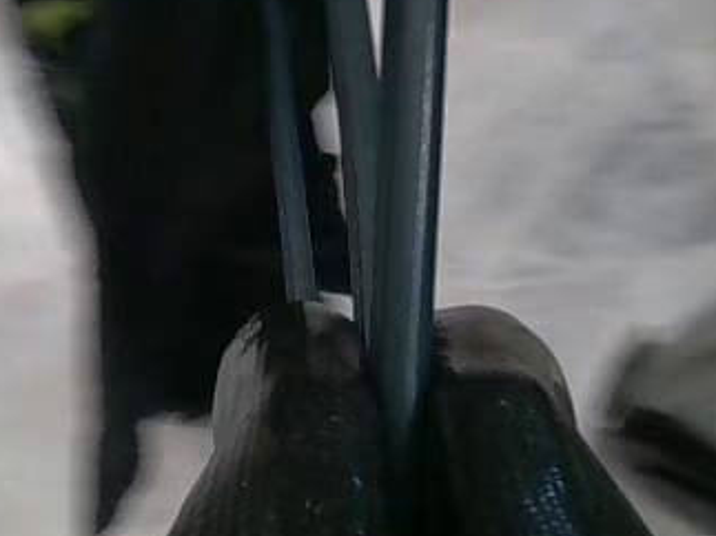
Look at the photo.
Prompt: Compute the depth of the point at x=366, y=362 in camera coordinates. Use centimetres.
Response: Around 8 centimetres.

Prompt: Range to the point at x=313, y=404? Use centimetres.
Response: Around 7 centimetres.

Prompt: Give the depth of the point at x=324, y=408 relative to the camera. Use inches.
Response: Around 3 inches.

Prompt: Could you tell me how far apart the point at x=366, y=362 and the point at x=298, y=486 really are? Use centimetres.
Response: Around 2 centimetres.

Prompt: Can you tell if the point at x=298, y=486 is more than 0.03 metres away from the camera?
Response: Yes.

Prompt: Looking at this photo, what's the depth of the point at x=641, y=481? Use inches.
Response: Around 16 inches.

